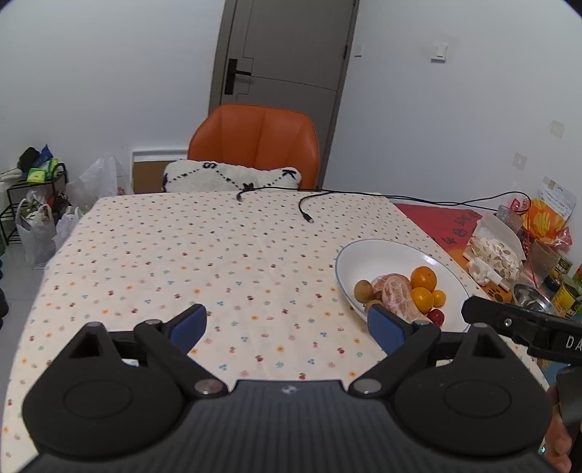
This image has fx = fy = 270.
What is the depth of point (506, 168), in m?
0.718
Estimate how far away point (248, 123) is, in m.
0.939
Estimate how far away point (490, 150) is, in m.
0.770
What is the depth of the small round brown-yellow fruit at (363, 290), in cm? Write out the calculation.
Real span ≈ 2.9 cm
Opposite edges: (363, 279), (363, 302)
Apparent span = 302 − 279 = 23 px
Distance from the camera = focal length × real span ÷ apparent span = 270 × 2.9 ÷ 23 = 34.0 cm
